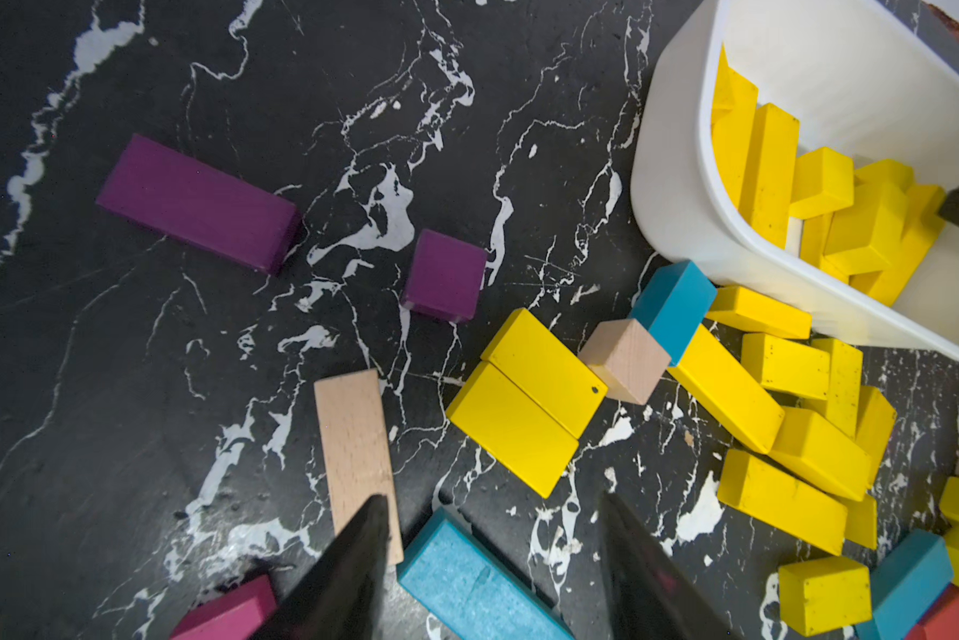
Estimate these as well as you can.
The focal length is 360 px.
Question: In the image, does the white tub at pixel (x=828, y=54) appear to the left of the gripper? (Y/N)
Answer: N

Question: Down or up — which way should the gripper shift in the frame to retreat from the white tub at pixel (x=828, y=54)?
Answer: down

Question: Robot gripper question: is the ridged yellow block at pixel (x=494, y=412) more than 40 mm from the fingertips in a straight line? (Y/N)
Answer: Y

Question: i'm wondering: would 90 mm forward leave the fingertips short of the white tub at pixel (x=828, y=54)? (Y/N)
Answer: Y

